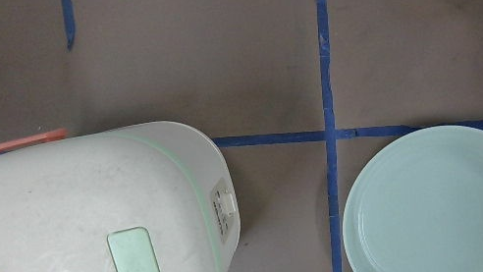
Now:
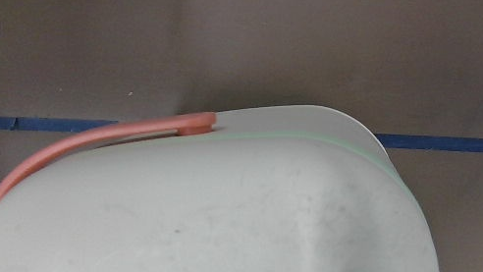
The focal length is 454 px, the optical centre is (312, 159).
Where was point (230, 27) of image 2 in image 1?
[105, 74]
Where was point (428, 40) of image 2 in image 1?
[244, 68]
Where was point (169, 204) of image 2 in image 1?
[29, 180]
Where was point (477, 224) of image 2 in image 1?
[303, 194]
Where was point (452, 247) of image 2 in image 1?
[288, 214]
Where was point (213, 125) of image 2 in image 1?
[65, 136]
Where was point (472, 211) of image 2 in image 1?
[297, 185]
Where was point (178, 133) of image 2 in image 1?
[42, 141]
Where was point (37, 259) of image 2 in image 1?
out of view
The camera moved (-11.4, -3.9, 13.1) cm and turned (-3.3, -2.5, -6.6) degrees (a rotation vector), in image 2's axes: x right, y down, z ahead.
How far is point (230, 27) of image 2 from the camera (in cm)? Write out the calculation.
Match in image 1: (105, 74)
Lens distortion: small
Corrected for the turn = (105, 74) rotated by (3.3, 2.5, 6.6) degrees = (138, 26)
Disparity in x = 138 - 230 = -92 px
Pixels from centre = 138 - 312 = -174 px
Depth = (focal length × move right - pixels from centre × move ahead) / disparity = (454 × (-11.4) - (-174) × 13.1) / (-92) = (-5175.6 - (-2279.4)) / (-92) = -2896.2 / (-92) = 31.5 cm
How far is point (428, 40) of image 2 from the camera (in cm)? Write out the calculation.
Match in image 1: (244, 68)
Lens distortion: small
Corrected for the turn = (244, 68) rotated by (3.3, 2.5, 6.6) degrees = (276, 35)
Disparity in x = 276 - 428 = -152 px
Pixels from centre = 276 - 312 = -36 px
Depth = (focal length × move right - pixels from centre × move ahead) / disparity = (454 × (-11.4) - (-36) × 13.1) / (-152) = (-5175.6 - (-471.6)) / (-152) = -4704 / (-152) = 30.9 cm
